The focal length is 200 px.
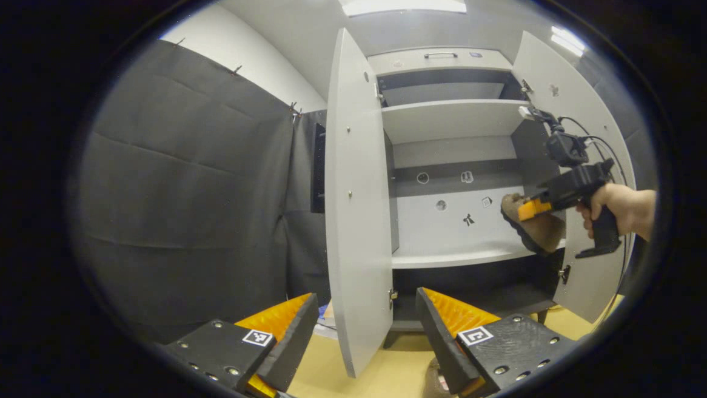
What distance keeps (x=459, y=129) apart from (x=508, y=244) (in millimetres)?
460

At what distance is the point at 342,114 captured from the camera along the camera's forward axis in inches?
9.52

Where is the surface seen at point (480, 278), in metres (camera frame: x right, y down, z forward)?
(0.422, 0.306, 0.499)

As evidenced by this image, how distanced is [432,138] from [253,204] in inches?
37.71

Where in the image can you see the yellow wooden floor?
[392,377]

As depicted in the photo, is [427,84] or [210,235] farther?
[210,235]

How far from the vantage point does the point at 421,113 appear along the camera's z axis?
495 millimetres

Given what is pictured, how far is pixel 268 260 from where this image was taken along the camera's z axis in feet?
3.204

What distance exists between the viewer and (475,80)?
45.6 cm

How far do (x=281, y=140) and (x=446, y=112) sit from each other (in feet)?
3.662

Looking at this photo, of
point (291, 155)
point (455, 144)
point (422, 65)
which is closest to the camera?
point (422, 65)

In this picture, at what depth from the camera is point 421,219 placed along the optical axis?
65.6cm

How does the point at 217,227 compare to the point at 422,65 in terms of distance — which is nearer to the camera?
the point at 422,65

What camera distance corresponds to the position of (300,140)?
1.291 m

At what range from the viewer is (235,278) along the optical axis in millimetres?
772

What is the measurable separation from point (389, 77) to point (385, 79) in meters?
0.020

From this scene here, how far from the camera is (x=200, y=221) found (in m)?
0.683

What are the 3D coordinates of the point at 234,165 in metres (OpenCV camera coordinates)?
(-0.647, -0.204, 0.900)
